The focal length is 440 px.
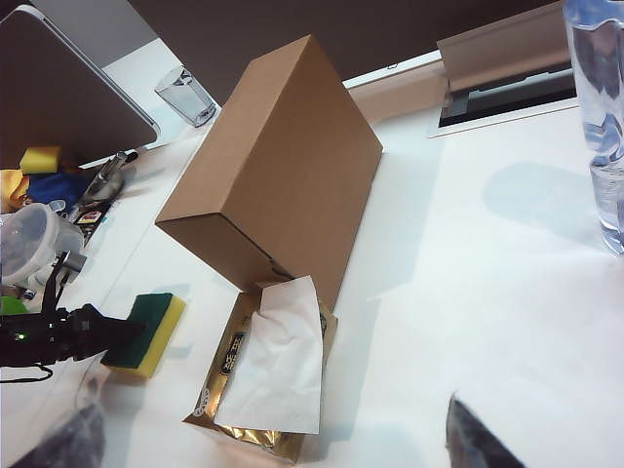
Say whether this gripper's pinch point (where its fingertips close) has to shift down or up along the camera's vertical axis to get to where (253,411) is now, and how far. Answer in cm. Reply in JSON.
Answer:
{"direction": "down", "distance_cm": 11.0}

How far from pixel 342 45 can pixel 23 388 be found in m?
0.706

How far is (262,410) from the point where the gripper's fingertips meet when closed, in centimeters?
29.1

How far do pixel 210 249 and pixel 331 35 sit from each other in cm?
38.3

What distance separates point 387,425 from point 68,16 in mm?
2175

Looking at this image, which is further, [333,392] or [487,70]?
[487,70]

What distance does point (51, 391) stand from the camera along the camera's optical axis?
2.103ft

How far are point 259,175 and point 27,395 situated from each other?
56.4 cm

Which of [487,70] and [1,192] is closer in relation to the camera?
[487,70]

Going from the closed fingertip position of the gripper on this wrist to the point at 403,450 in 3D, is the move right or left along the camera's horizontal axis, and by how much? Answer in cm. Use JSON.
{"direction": "right", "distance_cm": 7.4}

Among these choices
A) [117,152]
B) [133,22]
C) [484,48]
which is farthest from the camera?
[133,22]

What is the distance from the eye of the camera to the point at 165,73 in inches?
53.13

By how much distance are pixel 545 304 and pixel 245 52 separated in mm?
557

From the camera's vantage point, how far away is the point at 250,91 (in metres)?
0.462

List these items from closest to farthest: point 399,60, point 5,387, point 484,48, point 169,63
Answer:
point 484,48 → point 399,60 → point 5,387 → point 169,63

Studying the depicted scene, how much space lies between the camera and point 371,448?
0.354m

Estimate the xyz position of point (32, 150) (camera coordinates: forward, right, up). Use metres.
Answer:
(1.036, -0.663, 0.191)

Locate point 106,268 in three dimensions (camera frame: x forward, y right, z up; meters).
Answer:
(0.780, -0.369, -0.063)

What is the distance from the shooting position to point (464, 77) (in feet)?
1.883

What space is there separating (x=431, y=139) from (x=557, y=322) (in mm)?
272

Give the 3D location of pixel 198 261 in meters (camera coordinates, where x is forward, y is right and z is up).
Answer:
(0.645, -0.173, -0.042)

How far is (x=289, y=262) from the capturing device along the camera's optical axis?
40.3 cm

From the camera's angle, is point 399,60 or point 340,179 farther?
point 399,60

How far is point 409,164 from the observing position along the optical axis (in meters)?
0.534

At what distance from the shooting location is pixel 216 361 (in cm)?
41.2

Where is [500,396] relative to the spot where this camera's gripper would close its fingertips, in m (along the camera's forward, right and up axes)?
(0.233, 0.144, -0.084)

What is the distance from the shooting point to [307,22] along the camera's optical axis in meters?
0.617
